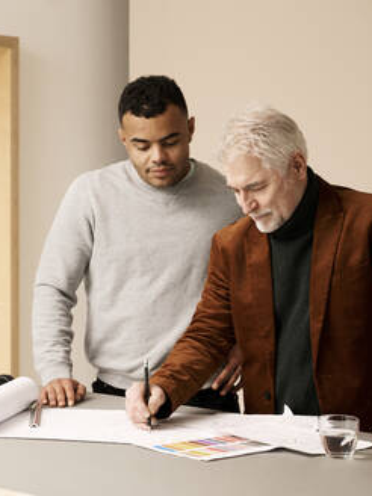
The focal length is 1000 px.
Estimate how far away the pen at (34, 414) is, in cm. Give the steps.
Opposite edges: (37, 401), (34, 428)
Physical span across the line of sight ≈ 6.5 cm
Span in the image = √((37 − 34)² + (428 − 401)²) = 27 px
Depth = focal length × physical span / span in the image = 1000 × 6.5 / 27 = 240.7 cm
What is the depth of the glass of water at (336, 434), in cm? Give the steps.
Opposite edges: (338, 414), (338, 458)
Physical span across the line of sight ≈ 8.7 cm
Span in the image = 458 − 414 = 44 px
Depth = focal length × physical span / span in the image = 1000 × 8.7 / 44 = 197.7 cm
